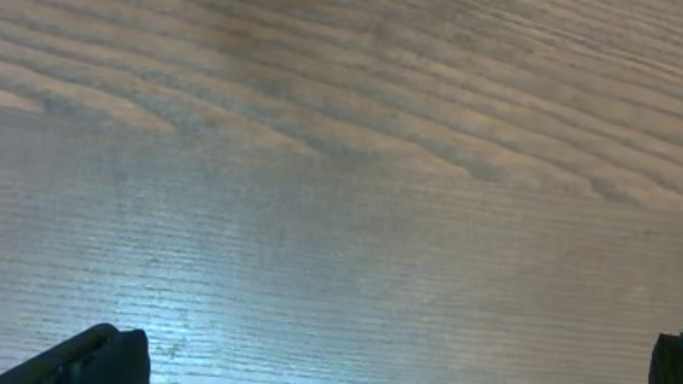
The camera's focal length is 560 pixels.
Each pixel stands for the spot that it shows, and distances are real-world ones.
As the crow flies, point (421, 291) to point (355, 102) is 4.4in.
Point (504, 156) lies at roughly 12.6in from the camera.
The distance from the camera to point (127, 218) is 11.4in.
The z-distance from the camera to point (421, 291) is 12.6in.
